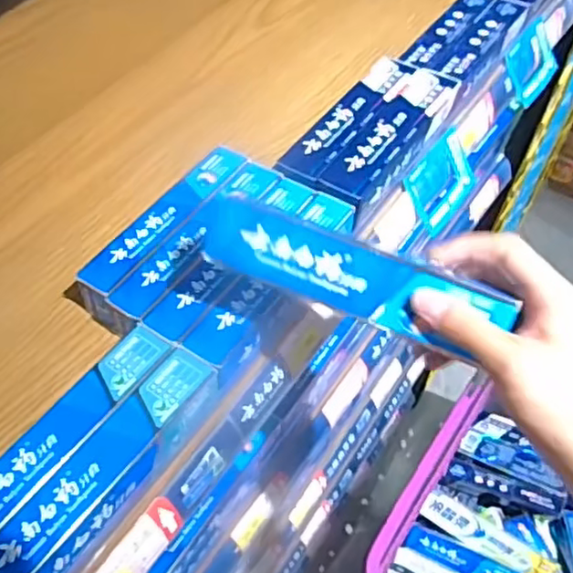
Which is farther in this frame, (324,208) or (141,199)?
(141,199)

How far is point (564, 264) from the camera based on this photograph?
249.1cm

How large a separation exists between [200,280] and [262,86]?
316 mm

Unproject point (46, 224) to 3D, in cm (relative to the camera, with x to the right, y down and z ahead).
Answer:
(-22.6, -5.8, 56.7)

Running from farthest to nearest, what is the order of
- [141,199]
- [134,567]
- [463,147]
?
[463,147]
[141,199]
[134,567]

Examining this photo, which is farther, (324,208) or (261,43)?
(261,43)

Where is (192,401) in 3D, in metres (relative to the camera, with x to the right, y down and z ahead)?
(-0.065, 0.079, 0.421)

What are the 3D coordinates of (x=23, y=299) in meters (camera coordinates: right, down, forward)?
(-0.228, 0.011, 0.516)

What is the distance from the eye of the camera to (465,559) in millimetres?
1095

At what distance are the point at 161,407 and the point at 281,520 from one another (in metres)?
0.595

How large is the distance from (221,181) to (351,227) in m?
0.119

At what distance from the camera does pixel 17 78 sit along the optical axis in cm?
59.4

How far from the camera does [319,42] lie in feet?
2.532

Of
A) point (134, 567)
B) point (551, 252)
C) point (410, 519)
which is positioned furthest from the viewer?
point (551, 252)

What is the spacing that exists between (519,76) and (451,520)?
76.9cm

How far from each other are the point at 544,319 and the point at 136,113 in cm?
46.7

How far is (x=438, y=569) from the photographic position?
1.093m

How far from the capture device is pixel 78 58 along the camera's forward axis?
25.18 inches

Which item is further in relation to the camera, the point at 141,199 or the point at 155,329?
the point at 141,199

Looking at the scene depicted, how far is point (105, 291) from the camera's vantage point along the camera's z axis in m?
0.465

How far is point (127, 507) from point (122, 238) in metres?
0.212

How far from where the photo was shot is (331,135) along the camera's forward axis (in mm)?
575

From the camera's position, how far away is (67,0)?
60.6 centimetres
